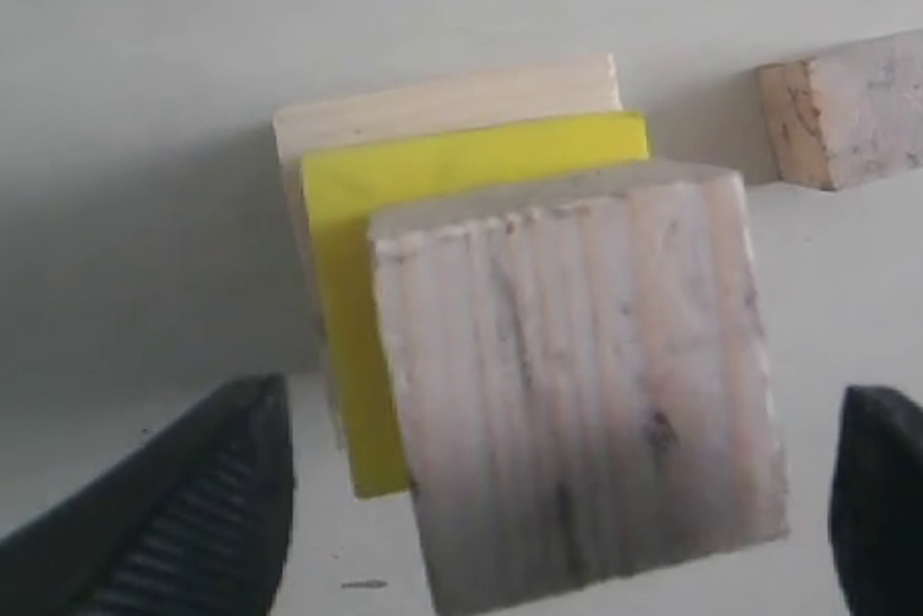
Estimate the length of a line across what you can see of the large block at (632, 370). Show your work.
Actual size ≈ 4.7 cm
Opposite edges: (399, 417), (764, 345)
Size in the image = √((764 − 399)² + (417 − 345)²) = 372 px
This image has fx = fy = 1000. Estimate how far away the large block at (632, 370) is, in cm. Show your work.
Distance = focal length × actual size ÷ size in the image = 1000 × 4.7 ÷ 372 = 12.6 cm
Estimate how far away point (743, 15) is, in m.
0.321
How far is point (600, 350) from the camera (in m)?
0.126
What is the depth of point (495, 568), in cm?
12.6
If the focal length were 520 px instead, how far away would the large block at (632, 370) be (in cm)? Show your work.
Distance = focal length × actual size ÷ size in the image = 520 × 4.7 ÷ 372 = 6.6 cm
